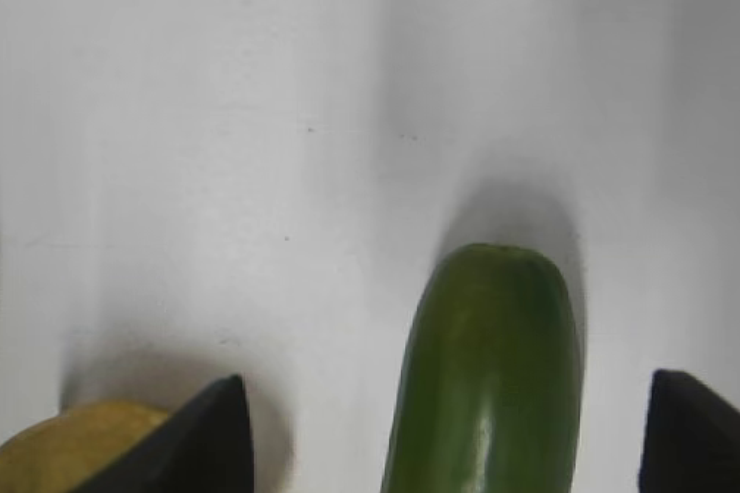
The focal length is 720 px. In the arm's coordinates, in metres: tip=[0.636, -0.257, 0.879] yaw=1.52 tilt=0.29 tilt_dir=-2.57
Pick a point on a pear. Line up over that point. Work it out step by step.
Pear: pixel (40, 476)
Where the gripper would land: (473, 351)
Gap right in the image ~ -0.101 m
Gap up in the image ~ -0.031 m
Image right, in the arm's axes = (cos(yaw), sin(yaw)) = (cos(1.52), sin(1.52)) = (0.051, 0.999)
Image up, in the arm's axes = (-sin(yaw), cos(yaw)) = (-0.999, 0.051)
Move = gap right * image right + gap up * image up = -0.101 * (0.051, 0.999) + (-0.031) * (-0.999, 0.051) = (0.026, -0.102) m
Target = tip + move = (0.636, -0.257) + (0.026, -0.102) = (0.662, -0.359) m
Length of the move = sqrt(0.026**2 + (-0.102)**2) = 0.105 m
Lined up already (within 0.02 m)? 0.105 >= 0.02, so no
